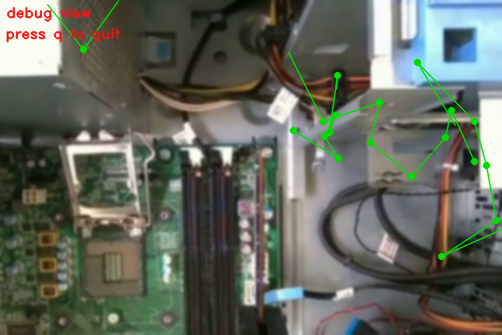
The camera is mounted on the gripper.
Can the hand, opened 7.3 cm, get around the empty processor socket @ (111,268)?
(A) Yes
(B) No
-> A
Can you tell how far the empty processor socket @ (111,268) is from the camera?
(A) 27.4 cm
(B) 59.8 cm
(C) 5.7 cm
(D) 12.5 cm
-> A
